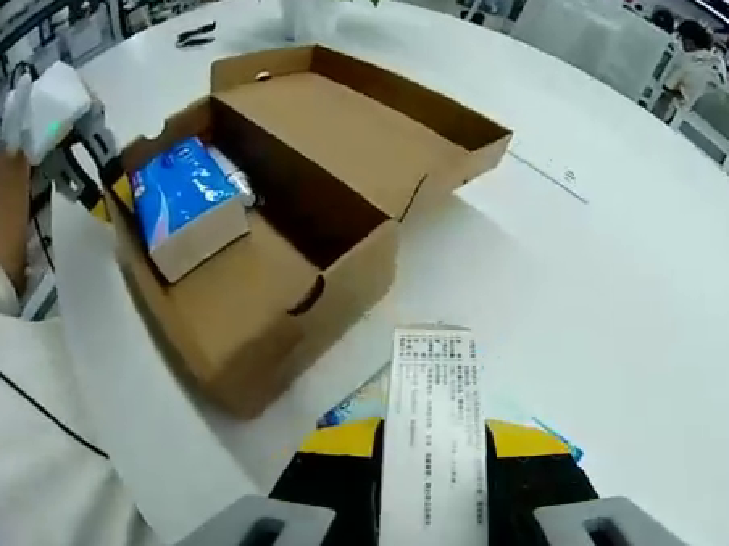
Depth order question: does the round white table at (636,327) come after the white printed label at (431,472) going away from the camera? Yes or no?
yes
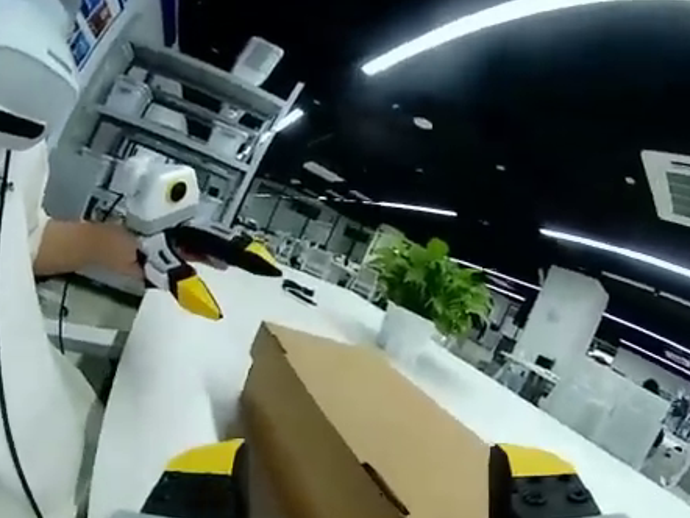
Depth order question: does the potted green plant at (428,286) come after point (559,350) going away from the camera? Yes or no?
no
